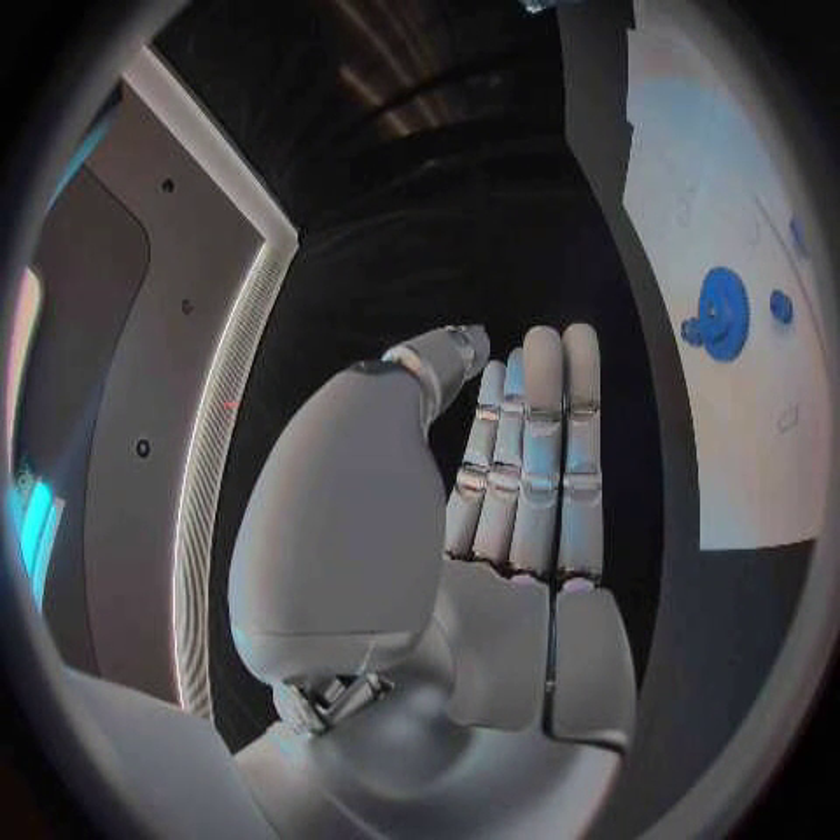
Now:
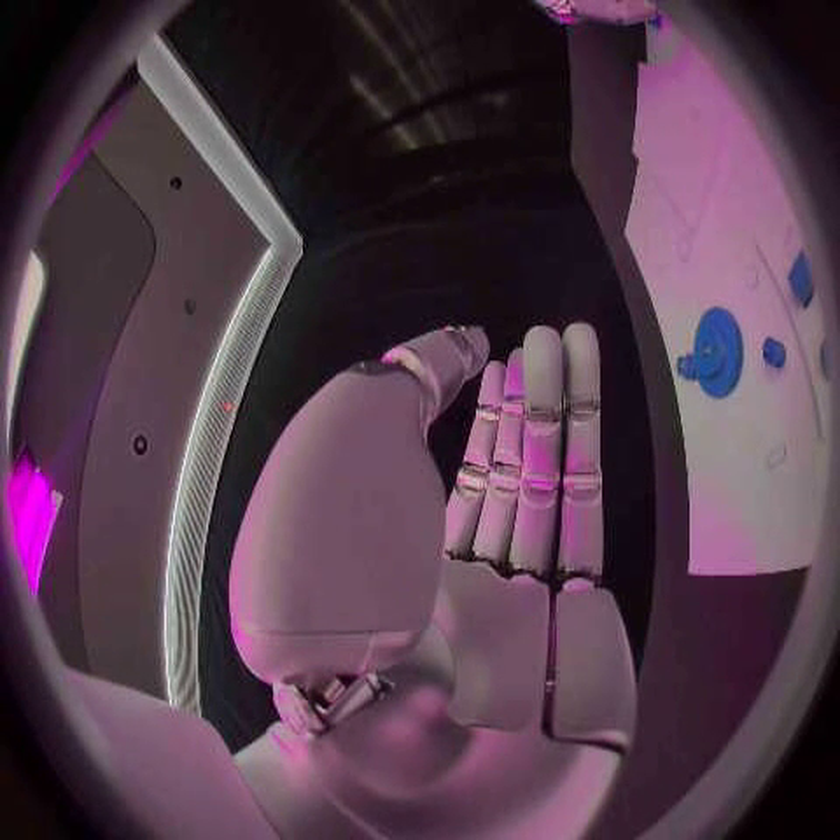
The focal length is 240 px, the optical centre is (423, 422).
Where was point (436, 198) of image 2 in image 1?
[431, 183]
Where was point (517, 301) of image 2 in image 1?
[516, 282]
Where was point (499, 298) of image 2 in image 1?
[498, 279]
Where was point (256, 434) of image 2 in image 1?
[257, 431]
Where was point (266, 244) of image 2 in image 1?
[261, 239]
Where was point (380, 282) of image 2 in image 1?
[377, 270]
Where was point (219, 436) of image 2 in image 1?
[221, 435]
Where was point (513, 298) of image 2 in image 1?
[512, 278]
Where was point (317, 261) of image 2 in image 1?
[314, 253]
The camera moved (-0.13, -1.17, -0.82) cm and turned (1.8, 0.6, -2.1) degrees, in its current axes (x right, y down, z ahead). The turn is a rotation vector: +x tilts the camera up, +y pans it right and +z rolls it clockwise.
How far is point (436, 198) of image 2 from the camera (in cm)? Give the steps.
In image 1: (431, 183)
Lens distortion: too large to triangulate
Depth ≈ 87.8 cm
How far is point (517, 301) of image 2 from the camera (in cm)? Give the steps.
In image 1: (516, 282)
Lens distortion: too large to triangulate
Depth ≈ 64.2 cm
